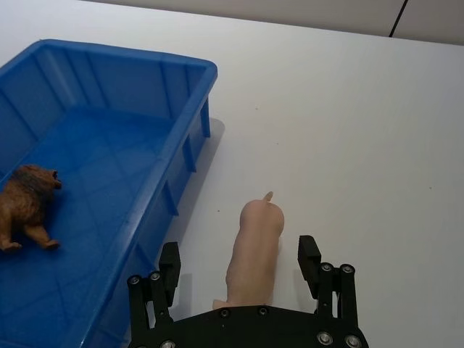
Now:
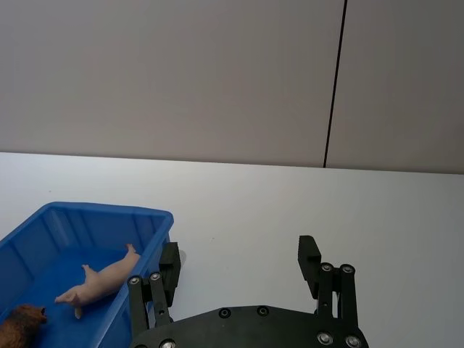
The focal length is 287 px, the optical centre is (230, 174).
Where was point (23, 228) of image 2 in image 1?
[10, 69]
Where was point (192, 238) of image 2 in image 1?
[229, 107]
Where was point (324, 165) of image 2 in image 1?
[391, 34]
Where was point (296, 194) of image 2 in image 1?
[357, 67]
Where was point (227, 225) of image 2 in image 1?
[272, 95]
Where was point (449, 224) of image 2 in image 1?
out of view
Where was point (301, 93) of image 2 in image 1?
out of view
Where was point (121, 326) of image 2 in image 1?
[161, 199]
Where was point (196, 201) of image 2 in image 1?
[231, 64]
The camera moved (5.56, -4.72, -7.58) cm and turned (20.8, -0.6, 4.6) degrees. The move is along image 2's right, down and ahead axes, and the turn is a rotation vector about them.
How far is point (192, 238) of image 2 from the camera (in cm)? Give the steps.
In image 1: (229, 107)
Lens distortion: small
Without the rotation = (229, 107) rotated by (-20.8, 0.6, -4.6) degrees = (231, 213)
Parallax in x = 231 - 192 = 39 px
Pixels from centre = 231 - 230 = 1 px
Depth = (focal length * move right - pixels from centre * move ahead) / parallax = (287 * 5.56 - 1 * (-7.58)) / 39 = (1595.72 - (-7.58)) / 39 = 1603.3 / 39 = 41.1 cm
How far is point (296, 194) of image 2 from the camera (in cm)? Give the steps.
In image 1: (357, 67)
Lens distortion: small
Without the rotation = (357, 67) rotated by (-20.8, 0.6, -4.6) degrees = (347, 166)
Parallax in x = 347 - 296 = 51 px
Pixels from centre = 347 - 230 = 117 px
Depth = (focal length * move right - pixels from centre * move ahead) / parallax = (287 * 5.56 - 117 * (-7.58)) / 51 = (1595.72 - (-886.86)) / 51 = 2482.58 / 51 = 48.7 cm
